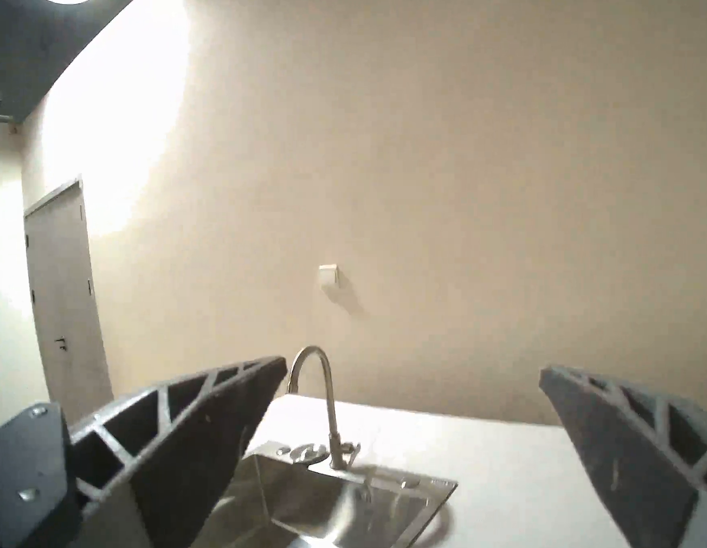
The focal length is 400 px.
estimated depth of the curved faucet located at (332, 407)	84.9 cm
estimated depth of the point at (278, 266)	156.8 cm
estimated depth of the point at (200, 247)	182.1 cm
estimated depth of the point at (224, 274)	174.8 cm
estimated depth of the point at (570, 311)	99.7 cm
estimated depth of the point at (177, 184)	187.5 cm
